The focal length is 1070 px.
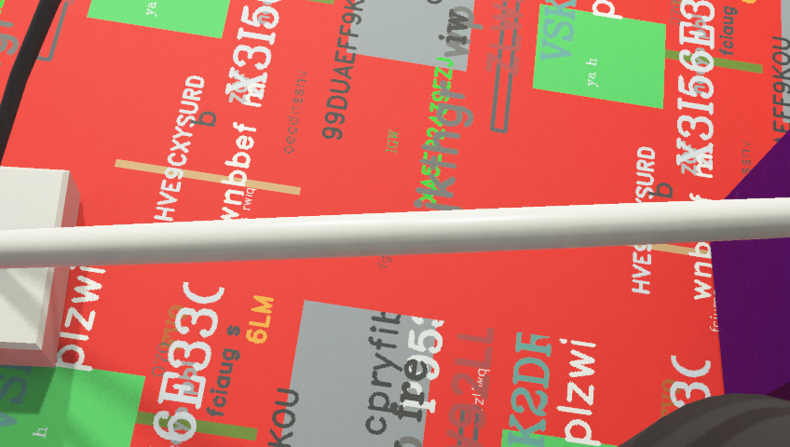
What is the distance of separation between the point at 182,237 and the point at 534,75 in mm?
311

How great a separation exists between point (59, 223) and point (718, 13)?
0.329m

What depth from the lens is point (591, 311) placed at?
0.462 m

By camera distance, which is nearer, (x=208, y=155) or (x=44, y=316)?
(x=44, y=316)

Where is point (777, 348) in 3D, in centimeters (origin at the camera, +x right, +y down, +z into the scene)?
(14.5, 4.7, 40.3)

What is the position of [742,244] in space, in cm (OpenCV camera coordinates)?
(14.4, 0.9, 44.1)

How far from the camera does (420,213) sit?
217 millimetres

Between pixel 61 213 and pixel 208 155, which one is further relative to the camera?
pixel 208 155

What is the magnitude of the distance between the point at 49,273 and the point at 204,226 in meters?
0.217

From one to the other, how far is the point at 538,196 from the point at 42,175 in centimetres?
21.3

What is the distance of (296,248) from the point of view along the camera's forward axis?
0.714ft

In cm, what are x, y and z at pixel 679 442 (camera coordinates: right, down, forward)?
(6.4, 4.9, 23.8)

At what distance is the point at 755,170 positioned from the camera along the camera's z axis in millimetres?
432

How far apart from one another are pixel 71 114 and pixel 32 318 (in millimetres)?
108

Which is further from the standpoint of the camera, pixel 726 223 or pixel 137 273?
pixel 137 273

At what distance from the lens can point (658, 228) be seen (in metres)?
0.219

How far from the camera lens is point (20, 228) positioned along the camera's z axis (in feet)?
1.382

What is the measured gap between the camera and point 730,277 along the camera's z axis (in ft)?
1.481

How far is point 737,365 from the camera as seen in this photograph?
0.439m

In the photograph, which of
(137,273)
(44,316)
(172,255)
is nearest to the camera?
(172,255)

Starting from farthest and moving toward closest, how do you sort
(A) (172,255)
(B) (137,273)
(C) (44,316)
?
(B) (137,273)
(C) (44,316)
(A) (172,255)

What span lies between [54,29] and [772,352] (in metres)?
0.342

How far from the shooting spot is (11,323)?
1.333 feet
